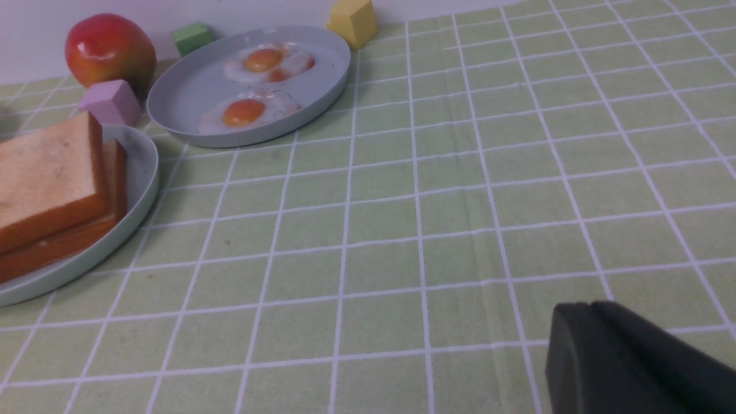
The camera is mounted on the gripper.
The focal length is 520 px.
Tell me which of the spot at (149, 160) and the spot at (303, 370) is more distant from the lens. The more distant is the spot at (149, 160).
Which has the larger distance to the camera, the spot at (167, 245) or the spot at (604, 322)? The spot at (167, 245) is the more distant one.
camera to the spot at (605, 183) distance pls Somewhere near 33.2 cm.
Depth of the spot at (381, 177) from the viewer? About 37.3 cm from the camera.
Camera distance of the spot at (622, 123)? Roughly 37.1 cm from the viewpoint.
